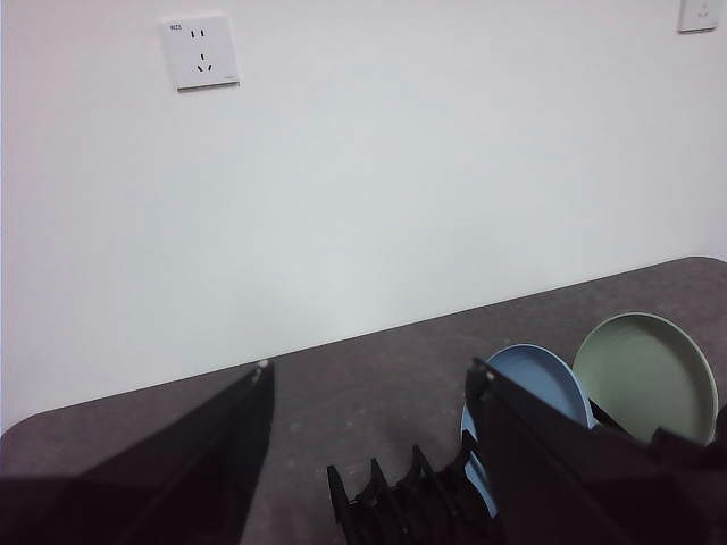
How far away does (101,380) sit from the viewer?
0.860 metres

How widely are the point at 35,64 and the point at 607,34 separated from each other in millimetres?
861

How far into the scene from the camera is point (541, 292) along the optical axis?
1.046 metres

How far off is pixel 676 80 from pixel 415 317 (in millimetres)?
641

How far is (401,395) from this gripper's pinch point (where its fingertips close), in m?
0.696

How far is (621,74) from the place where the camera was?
90.3 cm

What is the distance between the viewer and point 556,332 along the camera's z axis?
909 mm

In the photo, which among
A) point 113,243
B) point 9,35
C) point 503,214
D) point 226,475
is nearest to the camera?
point 226,475

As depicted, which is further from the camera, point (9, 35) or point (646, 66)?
point (646, 66)

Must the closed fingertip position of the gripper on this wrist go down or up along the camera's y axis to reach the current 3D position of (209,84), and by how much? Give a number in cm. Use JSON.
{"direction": "up", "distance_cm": 29.4}

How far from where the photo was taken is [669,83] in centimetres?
93.3

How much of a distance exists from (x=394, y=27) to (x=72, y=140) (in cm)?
48.5

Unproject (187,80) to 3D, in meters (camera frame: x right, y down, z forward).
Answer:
(-0.257, -0.270, 0.723)

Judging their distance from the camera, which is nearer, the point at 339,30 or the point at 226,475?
the point at 226,475

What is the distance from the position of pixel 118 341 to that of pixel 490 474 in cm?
85.1

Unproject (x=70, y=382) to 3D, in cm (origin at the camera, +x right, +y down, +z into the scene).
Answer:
(-49.0, 17.8, 84.5)

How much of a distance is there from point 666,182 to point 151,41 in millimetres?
943

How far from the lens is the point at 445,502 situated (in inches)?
23.38

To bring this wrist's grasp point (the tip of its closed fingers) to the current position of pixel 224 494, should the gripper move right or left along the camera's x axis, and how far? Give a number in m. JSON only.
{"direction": "left", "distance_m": 0.027}

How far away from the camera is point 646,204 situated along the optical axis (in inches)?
40.68

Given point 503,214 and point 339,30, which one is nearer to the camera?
point 339,30

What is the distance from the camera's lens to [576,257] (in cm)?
104.2

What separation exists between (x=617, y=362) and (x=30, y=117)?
83.5 cm

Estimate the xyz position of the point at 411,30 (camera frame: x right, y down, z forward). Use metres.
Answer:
(0.059, -0.365, 0.777)

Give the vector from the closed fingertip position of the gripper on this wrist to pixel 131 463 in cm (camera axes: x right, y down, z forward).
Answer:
(-3.8, 0.4, -5.0)

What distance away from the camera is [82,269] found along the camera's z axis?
2.577ft

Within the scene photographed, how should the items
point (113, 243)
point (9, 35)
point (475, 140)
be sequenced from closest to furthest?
point (9, 35), point (113, 243), point (475, 140)
